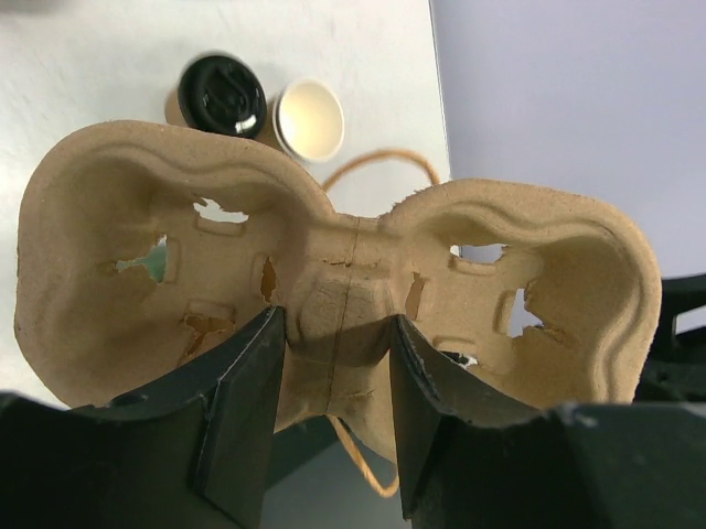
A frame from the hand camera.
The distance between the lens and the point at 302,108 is 18.4 in.
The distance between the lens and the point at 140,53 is 17.6 in.
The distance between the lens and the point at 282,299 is 6.0 in.
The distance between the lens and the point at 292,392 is 6.2 in.
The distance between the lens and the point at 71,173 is 5.2 in.
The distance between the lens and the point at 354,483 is 28.0 in.
